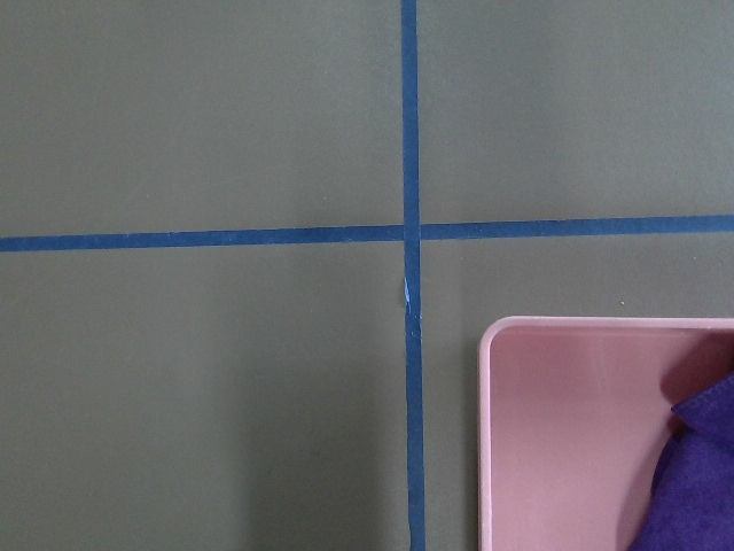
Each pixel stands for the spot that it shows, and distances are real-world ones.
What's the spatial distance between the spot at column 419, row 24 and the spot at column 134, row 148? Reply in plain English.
Best guess: 208 millimetres.
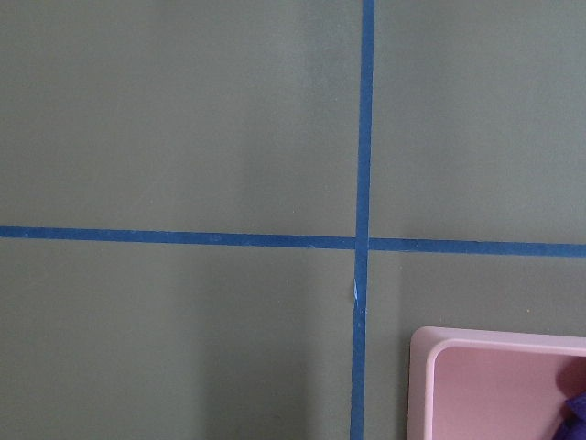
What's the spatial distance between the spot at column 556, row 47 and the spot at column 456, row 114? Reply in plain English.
Best guess: 95 millimetres.
